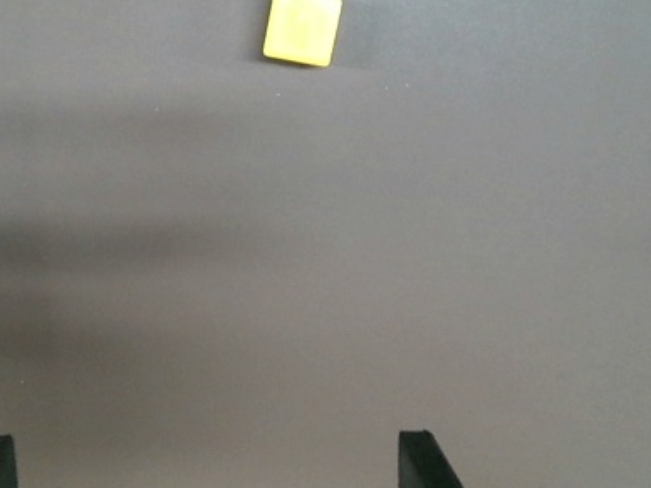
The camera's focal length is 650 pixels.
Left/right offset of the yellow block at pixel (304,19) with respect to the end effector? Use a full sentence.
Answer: The TCP must translate sideways to align with the yellow block at pixel (304,19), by 53 mm to the right.
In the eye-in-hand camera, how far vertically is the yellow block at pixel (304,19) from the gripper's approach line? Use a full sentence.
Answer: Looking through the wrist camera, the vertical separation between the gripper's forward line and the yellow block at pixel (304,19) is 160 mm up.
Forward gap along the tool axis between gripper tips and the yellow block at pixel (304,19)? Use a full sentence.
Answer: The remaining forward travel before the fingers are even with the yellow block at pixel (304,19) is 329 mm.
